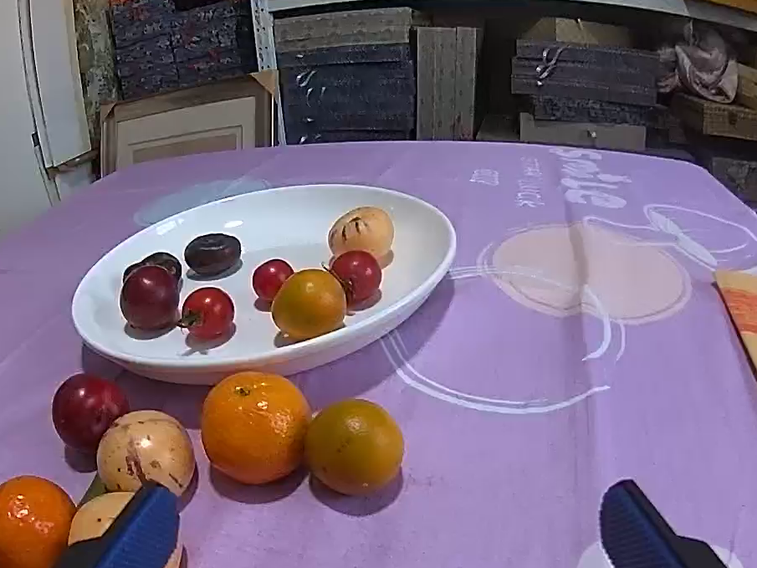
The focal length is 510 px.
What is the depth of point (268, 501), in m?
0.20
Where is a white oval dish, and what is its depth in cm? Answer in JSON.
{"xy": [286, 221], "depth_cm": 42.0}
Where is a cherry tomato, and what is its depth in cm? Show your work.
Pixel: (355, 270)
Edge pixels: (346, 252), (371, 297)
Size in the image = sqrt((371 - 346)^2 + (297 - 252)^2) = 51 px
Real size: about 3.0 cm
Distance = focal length * real size / size in the image = 510 * 3.0 / 51 = 30.0 cm
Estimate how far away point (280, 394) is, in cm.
20.3
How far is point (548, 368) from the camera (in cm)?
26.4
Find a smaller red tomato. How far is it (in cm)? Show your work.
Pixel: (207, 311)
Edge pixels: (206, 288), (206, 339)
Size in the image = 339 - 288 = 51 px
Real size: about 2.9 cm
Distance = focal length * real size / size in the image = 510 * 2.9 / 51 = 29.0 cm
